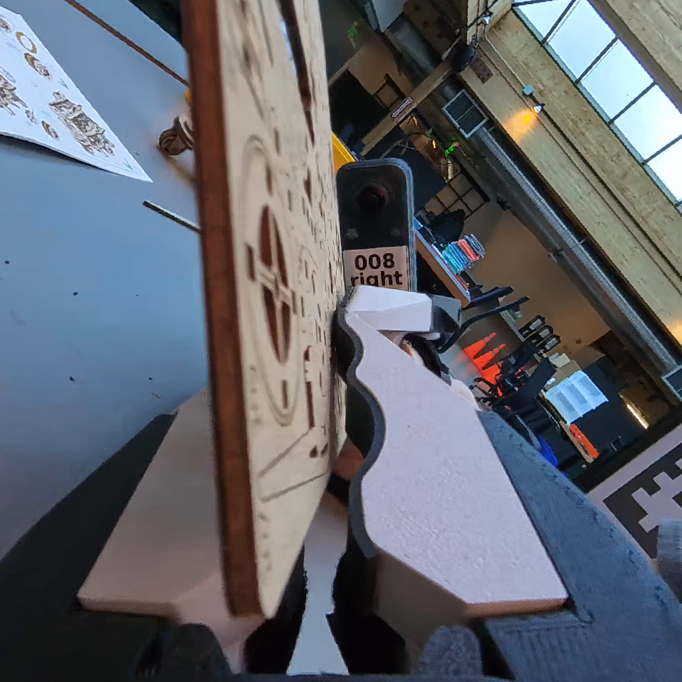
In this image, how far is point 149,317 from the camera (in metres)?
0.238

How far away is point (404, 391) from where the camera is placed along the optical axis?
10.1 centimetres

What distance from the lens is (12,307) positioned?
0.569ft

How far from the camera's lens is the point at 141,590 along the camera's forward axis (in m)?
0.064

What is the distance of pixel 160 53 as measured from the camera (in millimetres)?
657

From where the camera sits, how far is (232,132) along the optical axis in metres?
0.049

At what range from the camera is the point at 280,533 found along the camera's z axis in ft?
0.203

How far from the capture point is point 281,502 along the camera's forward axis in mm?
63
